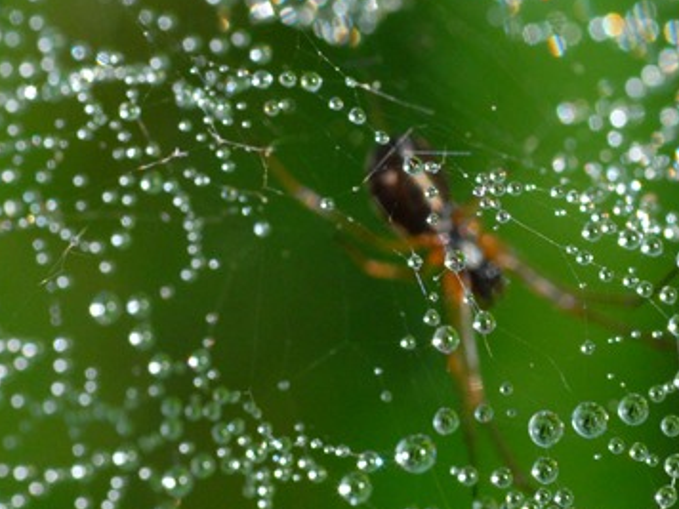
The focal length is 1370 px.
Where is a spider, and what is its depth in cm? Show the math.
Pixel: (445, 250)
Edges: (269, 147), (525, 487)
Apparent size = sqrt((525 - 269)^2 + (487 - 147)^2) = 426 px
Physical size: about 1.1 cm
Depth = focal length * physical size / apparent size = 1370 * 1.1 / 426 = 3.5 cm
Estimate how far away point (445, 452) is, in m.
0.035
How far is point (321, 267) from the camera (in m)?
0.037
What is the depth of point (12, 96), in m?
0.039
